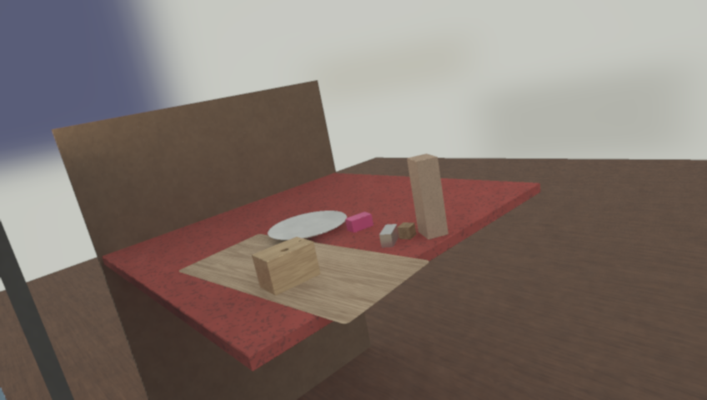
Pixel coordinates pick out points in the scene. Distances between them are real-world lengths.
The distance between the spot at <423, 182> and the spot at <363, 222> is 253 mm.
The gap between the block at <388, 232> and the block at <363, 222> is 111 mm.
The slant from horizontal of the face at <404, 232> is 88 degrees.
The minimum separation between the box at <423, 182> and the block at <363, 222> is 156 mm.
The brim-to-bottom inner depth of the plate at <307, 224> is 13 mm.
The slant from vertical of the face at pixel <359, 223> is 1 degree.
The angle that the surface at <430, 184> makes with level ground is 90 degrees.
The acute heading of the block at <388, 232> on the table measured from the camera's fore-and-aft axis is 20 degrees.
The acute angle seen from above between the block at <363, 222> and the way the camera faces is 62 degrees.
